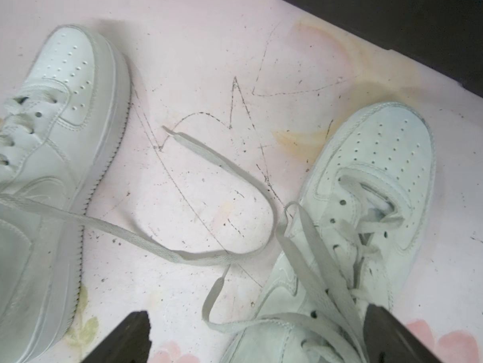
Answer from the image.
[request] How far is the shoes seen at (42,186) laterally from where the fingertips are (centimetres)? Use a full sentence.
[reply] The horizontal offset in the image from the tool tip to the shoes seen at (42,186) is 16.0cm left.
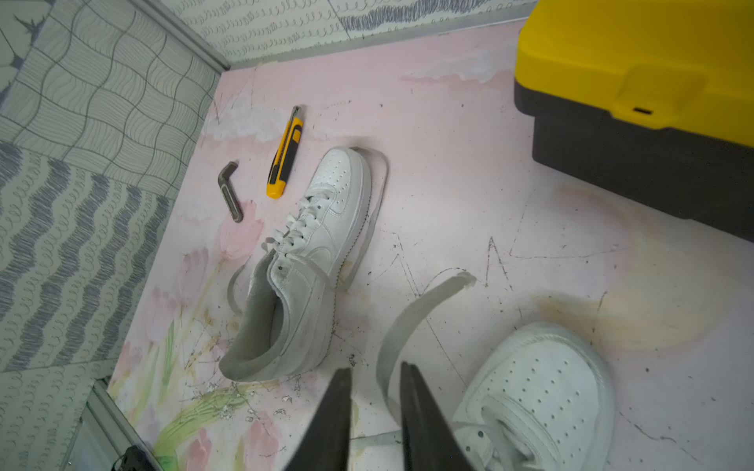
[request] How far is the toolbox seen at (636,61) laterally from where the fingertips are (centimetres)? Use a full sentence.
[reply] The horizontal offset in the image from the tool tip to the toolbox seen at (636,61) is 12.6cm right.
